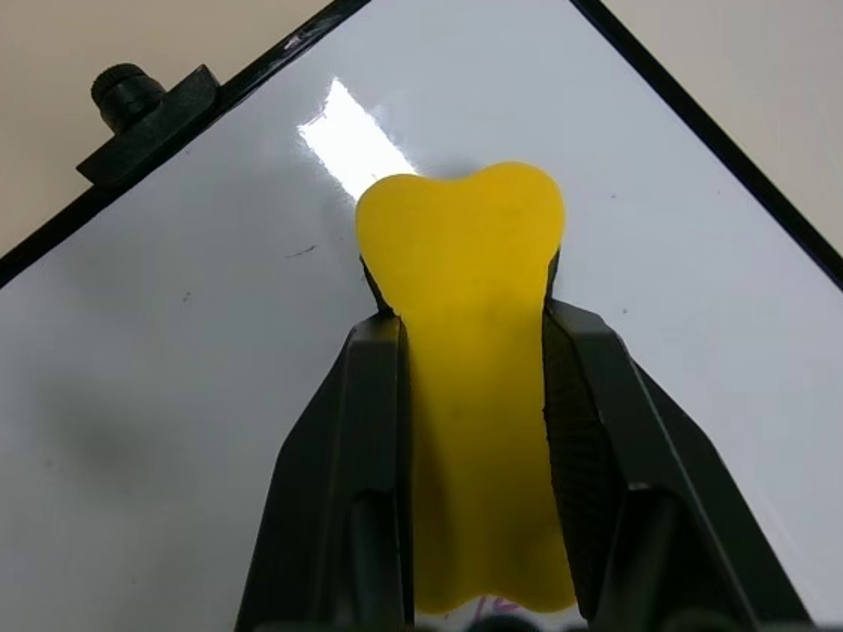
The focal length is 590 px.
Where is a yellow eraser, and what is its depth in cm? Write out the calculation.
Pixel: (464, 303)
Opposite edges: (459, 179), (472, 601)
Apparent size = √((472 − 459)² + (601 − 179)²) = 422 px
Real size ≈ 6.6 cm
Distance = focal length × real size / apparent size = 590 × 6.6 / 422 = 9.2 cm
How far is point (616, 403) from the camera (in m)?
0.069
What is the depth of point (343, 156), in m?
0.113
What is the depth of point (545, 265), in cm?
9.6
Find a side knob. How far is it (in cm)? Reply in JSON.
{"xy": [128, 95], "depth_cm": 10.1}
